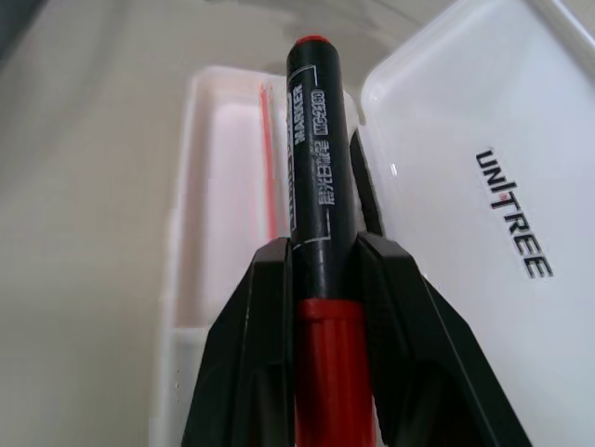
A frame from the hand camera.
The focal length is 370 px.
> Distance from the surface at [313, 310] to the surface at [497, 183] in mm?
102 mm
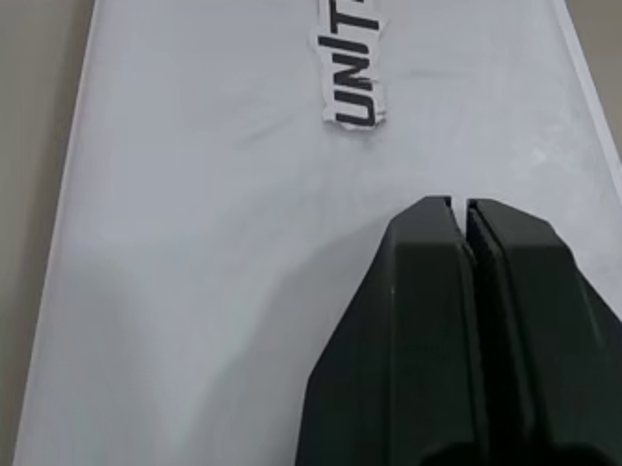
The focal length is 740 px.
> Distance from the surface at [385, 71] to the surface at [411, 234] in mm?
40 mm
